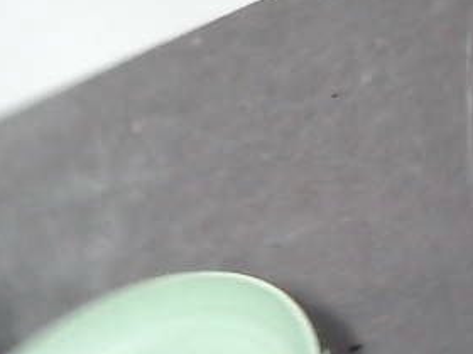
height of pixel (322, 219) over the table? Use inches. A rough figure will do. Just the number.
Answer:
0
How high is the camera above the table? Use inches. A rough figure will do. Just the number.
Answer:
8
